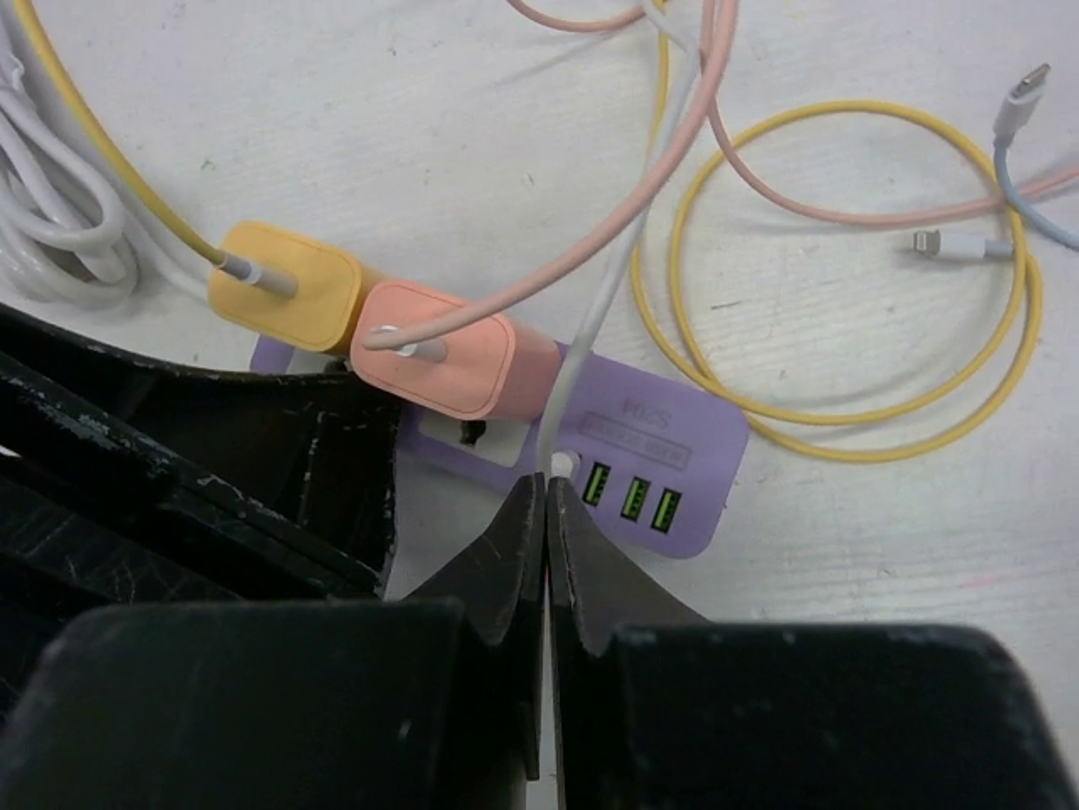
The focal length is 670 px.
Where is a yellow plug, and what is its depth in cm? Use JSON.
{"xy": [316, 319], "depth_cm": 16.8}
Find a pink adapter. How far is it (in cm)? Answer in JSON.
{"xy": [493, 370], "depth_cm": 15.9}
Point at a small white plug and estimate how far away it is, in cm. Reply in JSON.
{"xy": [953, 245], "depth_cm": 20.6}
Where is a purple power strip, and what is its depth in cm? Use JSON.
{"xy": [634, 422], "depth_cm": 20.4}
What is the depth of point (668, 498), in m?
0.200
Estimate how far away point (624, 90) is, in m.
0.232
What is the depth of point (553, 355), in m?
0.192
